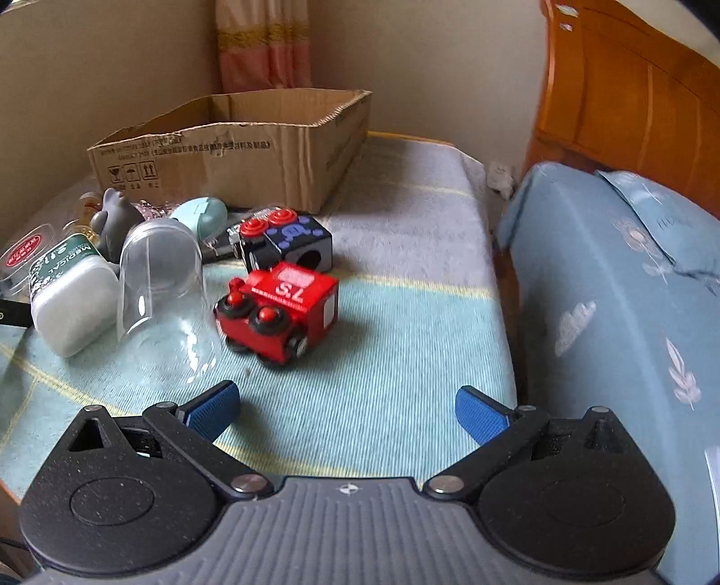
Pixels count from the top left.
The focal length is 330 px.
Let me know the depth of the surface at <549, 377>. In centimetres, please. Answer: 54.7 centimetres.
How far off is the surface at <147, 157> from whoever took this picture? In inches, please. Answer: 9.5 inches.
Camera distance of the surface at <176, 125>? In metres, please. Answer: 0.364 metres.
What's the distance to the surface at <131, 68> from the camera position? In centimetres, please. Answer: 43.0 centimetres.
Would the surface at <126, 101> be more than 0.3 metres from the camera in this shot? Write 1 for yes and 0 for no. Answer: 1
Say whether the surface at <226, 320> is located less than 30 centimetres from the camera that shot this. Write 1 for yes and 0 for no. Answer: 1
